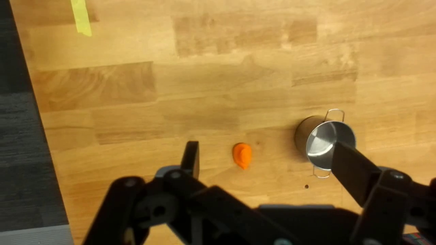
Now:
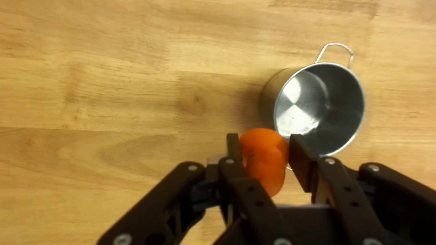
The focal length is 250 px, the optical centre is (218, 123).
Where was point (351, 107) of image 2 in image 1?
[348, 138]
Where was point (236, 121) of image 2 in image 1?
[281, 151]
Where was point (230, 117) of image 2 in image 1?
[278, 150]
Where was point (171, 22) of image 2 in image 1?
[239, 105]
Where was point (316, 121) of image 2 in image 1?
[330, 144]
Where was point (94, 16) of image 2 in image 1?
[197, 110]
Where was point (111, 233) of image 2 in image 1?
on the gripper
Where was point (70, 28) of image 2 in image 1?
[186, 118]
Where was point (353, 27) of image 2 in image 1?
[344, 87]
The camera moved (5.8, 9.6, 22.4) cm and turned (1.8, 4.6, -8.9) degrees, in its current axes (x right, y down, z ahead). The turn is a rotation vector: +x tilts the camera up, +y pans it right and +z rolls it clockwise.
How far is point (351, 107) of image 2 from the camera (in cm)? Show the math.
Match in image 1: (348, 138)
Lens distortion: small
Corrected for the turn = (348, 138) rotated by (-1.8, -4.6, 8.9) degrees = (320, 163)
Disparity in y = 163 − 107 = 56 px
Pixels from centre = 163 − 123 = 40 px
Depth = (focal length × move down − pixels from centre × move ahead) / disparity = (250 × 9.6 − 40 × 22.4) / 56 = (2400 − 896) / 56 = 1504 / 56 = 26.9 cm
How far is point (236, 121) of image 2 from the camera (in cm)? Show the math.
Match in image 1: (281, 151)
Lens distortion: small
Corrected for the turn = (281, 151) rotated by (-1.8, -4.6, 8.9) degrees = (255, 166)
Disparity in y = 166 − 121 = 45 px
Pixels from centre = 166 − 123 = 43 px
Depth = (focal length × move down − pixels from centre × move ahead) / disparity = (250 × 9.6 − 43 × 22.4) / 45 = (2400 − 963.2) / 45 = 1436.8 / 45 = 31.9 cm
